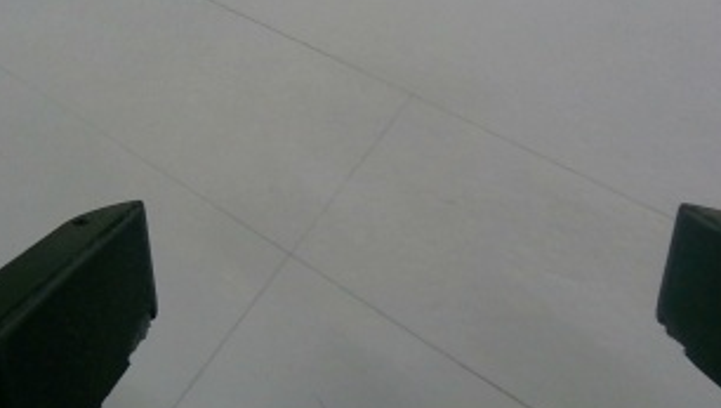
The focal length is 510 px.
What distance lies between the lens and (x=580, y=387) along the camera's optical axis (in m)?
0.177

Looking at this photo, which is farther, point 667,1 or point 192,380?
point 667,1

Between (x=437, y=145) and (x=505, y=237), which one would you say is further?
(x=437, y=145)

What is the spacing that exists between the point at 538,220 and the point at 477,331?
0.170 feet

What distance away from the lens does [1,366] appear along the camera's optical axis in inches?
2.20

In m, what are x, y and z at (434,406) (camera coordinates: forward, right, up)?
(0.177, 0.025, -0.069)

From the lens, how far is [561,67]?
0.237 m

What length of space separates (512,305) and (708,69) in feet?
0.487

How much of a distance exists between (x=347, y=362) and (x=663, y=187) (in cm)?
14.4

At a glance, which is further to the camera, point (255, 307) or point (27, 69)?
point (27, 69)

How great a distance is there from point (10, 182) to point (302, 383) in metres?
0.161

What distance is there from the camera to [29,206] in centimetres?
22.2

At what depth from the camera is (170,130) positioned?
0.235 m

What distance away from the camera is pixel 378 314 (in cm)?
19.2

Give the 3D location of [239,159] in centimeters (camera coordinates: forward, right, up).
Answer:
(22.6, -5.3, 2.0)

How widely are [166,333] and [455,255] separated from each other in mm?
114

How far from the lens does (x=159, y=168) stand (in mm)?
226

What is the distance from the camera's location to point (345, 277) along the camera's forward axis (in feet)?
0.652

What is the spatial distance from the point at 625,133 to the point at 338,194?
4.98 inches

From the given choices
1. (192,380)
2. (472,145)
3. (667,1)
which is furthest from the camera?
(667,1)

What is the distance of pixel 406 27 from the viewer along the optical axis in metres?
0.254

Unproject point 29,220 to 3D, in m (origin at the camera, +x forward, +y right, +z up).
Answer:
(0.218, -0.142, -0.007)

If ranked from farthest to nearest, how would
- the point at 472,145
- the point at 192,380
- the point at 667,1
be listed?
the point at 667,1 > the point at 472,145 > the point at 192,380
